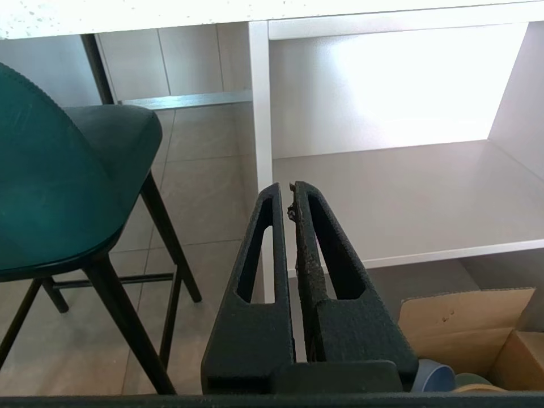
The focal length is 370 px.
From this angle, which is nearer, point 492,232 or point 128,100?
point 492,232

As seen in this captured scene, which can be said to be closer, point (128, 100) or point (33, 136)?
point (33, 136)

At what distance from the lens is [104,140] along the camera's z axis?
0.569 meters

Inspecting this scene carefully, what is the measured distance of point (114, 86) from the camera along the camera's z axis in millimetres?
2061

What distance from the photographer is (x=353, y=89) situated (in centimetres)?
74.0

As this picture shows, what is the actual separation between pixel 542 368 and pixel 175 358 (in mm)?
779

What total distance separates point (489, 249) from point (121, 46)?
1995 mm

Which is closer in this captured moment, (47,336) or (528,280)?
(528,280)

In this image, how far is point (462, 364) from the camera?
2.496 feet

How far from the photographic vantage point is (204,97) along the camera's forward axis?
2174 millimetres

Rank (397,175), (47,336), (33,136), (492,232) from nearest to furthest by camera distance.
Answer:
(33,136)
(492,232)
(397,175)
(47,336)

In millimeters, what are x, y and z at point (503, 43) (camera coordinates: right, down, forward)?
(447, -310, 714)

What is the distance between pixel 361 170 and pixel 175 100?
169.4cm

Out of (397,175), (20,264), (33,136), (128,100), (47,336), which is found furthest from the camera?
(128,100)

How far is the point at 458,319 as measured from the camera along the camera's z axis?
2.217 feet

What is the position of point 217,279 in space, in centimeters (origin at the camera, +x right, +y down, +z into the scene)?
(-16.8, 23.5, 112.9)

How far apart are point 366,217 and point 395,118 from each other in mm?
276

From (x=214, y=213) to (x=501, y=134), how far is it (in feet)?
3.130

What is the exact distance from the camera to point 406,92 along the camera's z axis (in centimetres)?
75.4

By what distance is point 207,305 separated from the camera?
105.5cm

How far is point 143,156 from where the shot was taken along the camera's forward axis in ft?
1.945

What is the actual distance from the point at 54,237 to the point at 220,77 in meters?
1.850

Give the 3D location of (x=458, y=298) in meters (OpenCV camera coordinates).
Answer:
(0.323, 0.164, 0.639)
